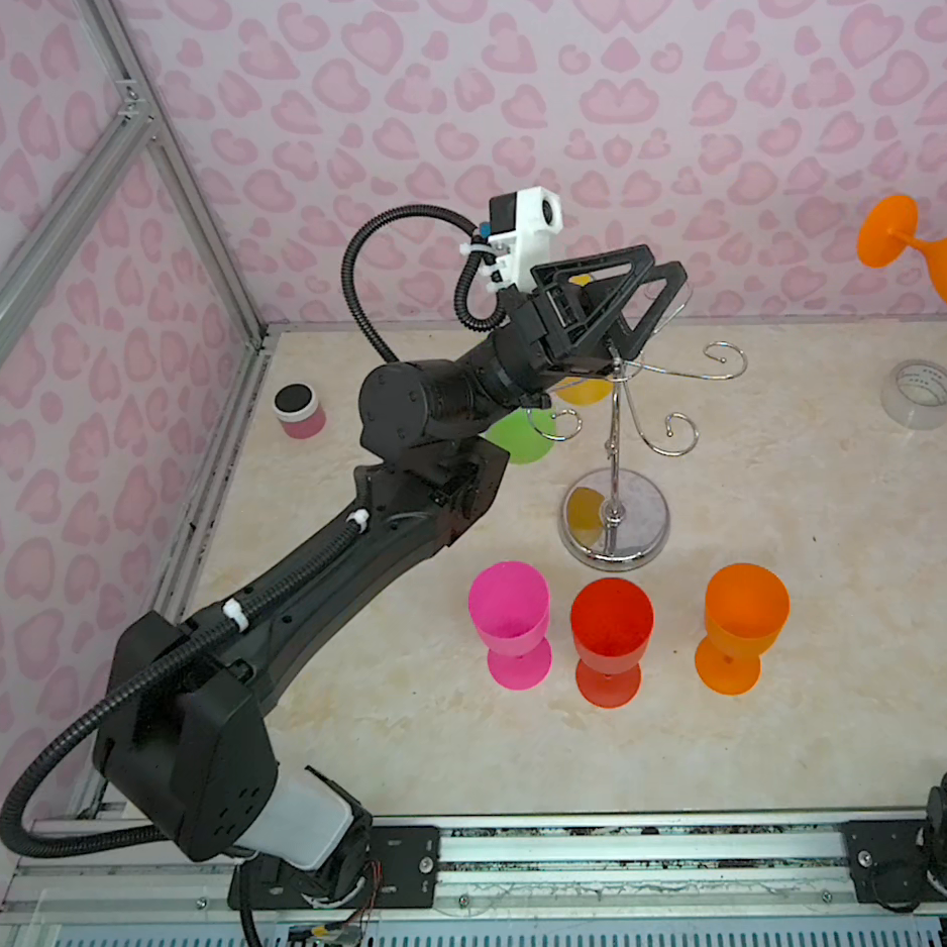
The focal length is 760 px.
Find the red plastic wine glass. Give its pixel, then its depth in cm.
(612, 619), 75.2 cm
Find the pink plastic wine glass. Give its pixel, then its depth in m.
(510, 605), 0.793 m
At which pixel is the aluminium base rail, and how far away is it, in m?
(790, 886), 0.739 m
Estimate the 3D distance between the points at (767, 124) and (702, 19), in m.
0.17
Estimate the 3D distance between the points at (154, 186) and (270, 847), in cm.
81.9
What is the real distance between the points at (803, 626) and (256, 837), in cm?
62.5
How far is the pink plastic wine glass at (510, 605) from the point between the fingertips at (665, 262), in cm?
44.1
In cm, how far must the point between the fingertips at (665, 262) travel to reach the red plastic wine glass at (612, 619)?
39.8
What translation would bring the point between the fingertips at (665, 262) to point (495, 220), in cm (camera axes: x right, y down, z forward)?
-12.0, -4.0, 5.0
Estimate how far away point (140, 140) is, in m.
0.90
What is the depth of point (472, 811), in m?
0.79
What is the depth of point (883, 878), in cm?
73.8
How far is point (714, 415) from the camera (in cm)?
110.5
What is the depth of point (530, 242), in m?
0.55
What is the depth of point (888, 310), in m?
1.26
